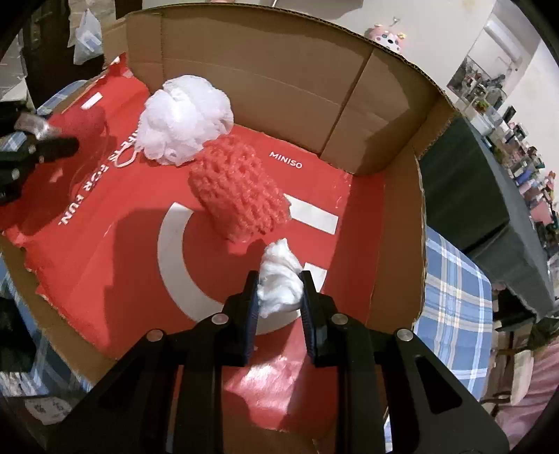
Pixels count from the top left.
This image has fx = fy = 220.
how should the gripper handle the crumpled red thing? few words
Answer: Gently, with a light pinch
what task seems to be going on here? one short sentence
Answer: Grippers are picking up or placing crumpled items in an open box.
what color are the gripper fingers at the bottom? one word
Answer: Black
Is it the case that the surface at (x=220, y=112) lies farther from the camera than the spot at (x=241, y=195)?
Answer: Yes
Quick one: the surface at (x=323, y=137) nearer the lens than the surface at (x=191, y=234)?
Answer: No
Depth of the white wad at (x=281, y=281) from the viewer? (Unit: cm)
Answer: 10.3 centimetres
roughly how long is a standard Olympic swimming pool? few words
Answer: 50 meters
